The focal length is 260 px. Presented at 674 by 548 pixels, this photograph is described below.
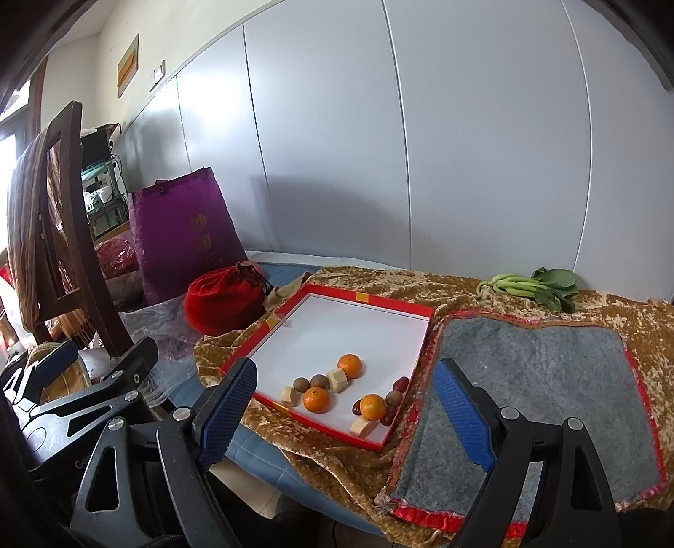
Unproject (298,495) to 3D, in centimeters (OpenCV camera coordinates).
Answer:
(-5.1, 23.3, 22.1)

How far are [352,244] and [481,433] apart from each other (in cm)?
59.0

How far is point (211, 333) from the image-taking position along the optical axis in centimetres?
43.7

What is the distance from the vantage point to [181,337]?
0.438 m

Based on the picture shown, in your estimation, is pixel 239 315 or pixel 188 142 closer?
pixel 239 315

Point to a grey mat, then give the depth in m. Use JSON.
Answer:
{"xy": [539, 388], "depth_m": 0.279}

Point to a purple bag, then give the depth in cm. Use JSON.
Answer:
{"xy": [181, 236], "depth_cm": 46.2}

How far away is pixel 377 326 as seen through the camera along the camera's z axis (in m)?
0.442

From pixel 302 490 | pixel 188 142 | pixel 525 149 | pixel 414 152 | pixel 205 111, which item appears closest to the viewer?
pixel 302 490

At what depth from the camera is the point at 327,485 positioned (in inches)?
8.61

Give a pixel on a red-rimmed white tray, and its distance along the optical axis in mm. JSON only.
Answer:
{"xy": [358, 310], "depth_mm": 485}

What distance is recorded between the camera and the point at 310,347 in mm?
414

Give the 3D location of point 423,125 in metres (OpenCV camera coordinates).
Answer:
(0.153, -0.313, 0.407)

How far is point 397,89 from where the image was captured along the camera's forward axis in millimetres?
384

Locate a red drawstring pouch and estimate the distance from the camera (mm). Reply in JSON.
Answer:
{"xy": [226, 299], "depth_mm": 437}

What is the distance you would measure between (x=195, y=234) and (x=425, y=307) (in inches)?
19.14

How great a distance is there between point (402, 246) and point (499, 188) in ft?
0.842

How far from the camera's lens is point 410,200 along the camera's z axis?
0.506 m

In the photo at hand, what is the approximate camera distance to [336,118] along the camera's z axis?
1.551 ft

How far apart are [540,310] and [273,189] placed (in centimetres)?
71.0

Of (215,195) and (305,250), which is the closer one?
(215,195)
